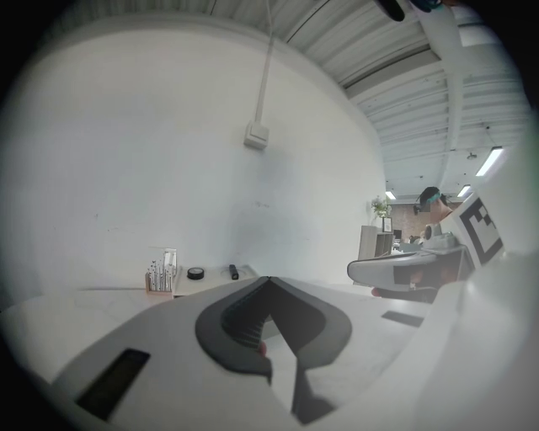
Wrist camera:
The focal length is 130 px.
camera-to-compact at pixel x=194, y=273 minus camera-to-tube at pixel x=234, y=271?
Approximately -4.8 cm.
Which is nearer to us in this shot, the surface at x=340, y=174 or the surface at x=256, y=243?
The surface at x=256, y=243.
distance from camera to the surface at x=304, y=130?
Approximately 60.1 cm.
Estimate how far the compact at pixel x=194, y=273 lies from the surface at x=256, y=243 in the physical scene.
Approximately 23.6 cm.
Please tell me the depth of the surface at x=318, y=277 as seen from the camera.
Approximately 65.8 cm.
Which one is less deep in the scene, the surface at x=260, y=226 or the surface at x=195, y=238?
The surface at x=195, y=238.
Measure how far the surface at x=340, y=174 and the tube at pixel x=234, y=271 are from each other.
Approximately 82.9 cm.
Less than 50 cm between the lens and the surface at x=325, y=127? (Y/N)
N.
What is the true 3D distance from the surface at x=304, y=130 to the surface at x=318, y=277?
Approximately 82.1 cm.
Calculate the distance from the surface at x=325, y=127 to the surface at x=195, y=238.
Approximately 95.3 cm.
